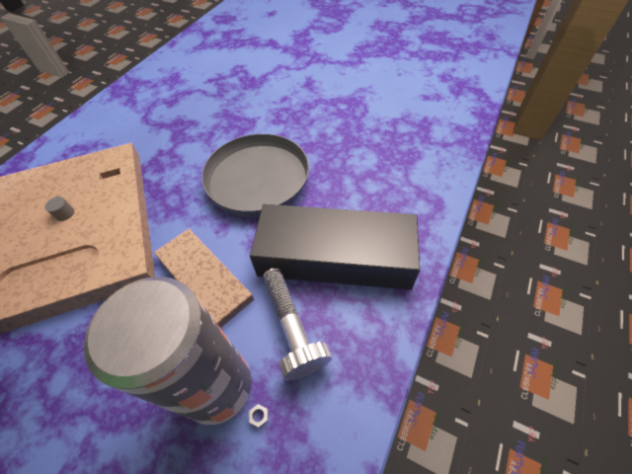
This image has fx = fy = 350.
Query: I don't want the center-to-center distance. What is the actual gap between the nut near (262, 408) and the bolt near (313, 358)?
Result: 2.3 cm
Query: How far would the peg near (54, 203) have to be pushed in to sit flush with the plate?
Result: 1.6 cm
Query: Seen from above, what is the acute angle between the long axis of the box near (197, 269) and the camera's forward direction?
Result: 41 deg
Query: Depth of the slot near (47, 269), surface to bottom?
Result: 0.5 cm
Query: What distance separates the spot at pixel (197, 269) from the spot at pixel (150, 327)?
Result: 16.0 cm
